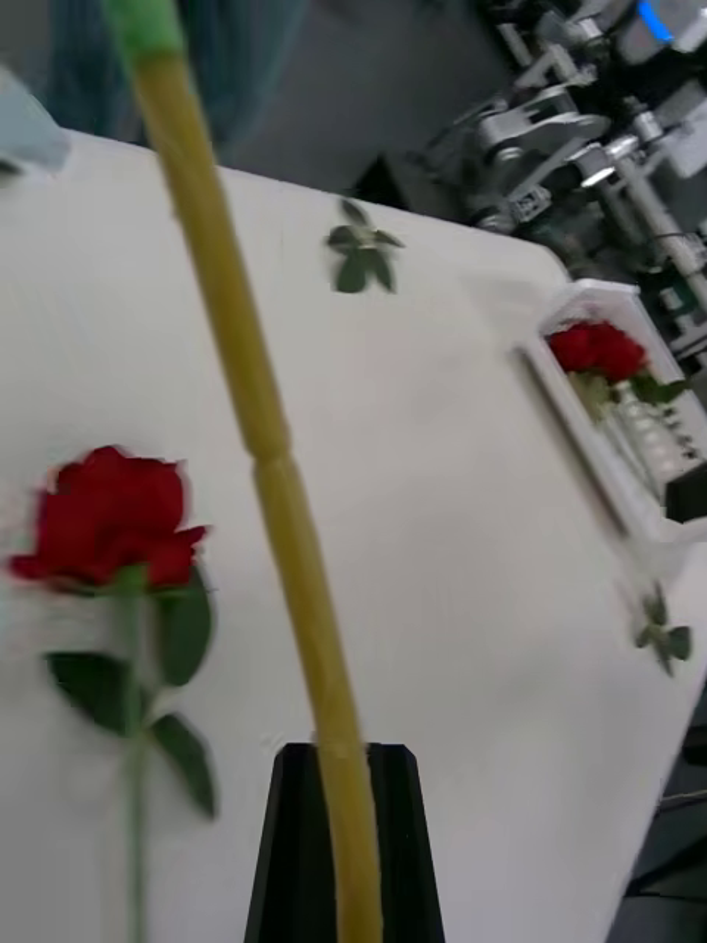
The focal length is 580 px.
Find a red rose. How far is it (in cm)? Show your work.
Position in the image: (96, 516)
Opposite edges: (106, 583), (111, 447)
Size in pixels = √((111 − 106)² + (583 − 447)²) = 136 px
Physical size ≈ 6.4 cm
Depth = focal length × physical size ÷ size in pixels = 580 × 6.4 ÷ 136 = 27.3 cm
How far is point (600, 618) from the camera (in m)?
0.644
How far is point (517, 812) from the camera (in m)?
0.435
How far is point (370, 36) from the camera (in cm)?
340.1
